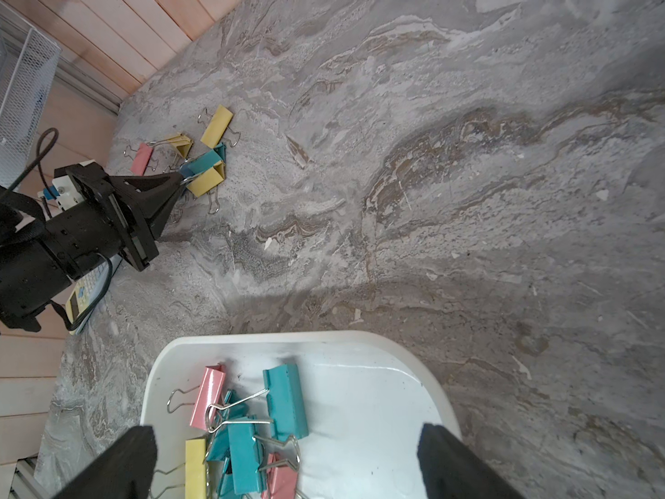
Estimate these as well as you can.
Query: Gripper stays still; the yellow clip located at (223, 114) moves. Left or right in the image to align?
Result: Right
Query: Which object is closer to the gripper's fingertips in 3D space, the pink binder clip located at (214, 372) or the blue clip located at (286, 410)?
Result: The blue clip
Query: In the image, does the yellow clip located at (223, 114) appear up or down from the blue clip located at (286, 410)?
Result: Up
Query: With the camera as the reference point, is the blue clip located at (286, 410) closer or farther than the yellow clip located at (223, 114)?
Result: Closer
